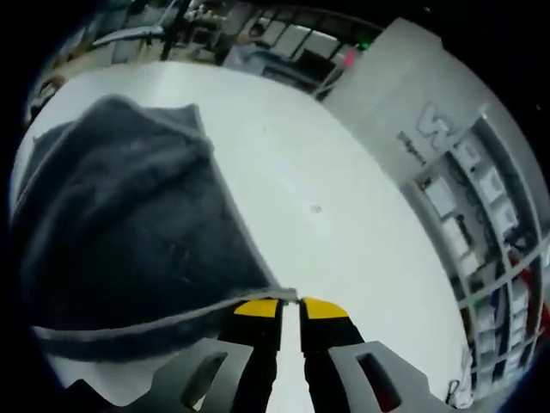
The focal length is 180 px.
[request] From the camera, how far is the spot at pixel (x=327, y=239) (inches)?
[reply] 10 inches
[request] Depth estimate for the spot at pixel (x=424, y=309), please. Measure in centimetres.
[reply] 30 centimetres
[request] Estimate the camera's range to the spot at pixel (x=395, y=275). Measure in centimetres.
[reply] 30 centimetres
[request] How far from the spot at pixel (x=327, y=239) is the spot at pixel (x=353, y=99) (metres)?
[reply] 2.61 metres
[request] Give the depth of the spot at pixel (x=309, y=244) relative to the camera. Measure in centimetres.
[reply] 23 centimetres
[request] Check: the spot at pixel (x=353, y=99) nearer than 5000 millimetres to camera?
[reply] yes
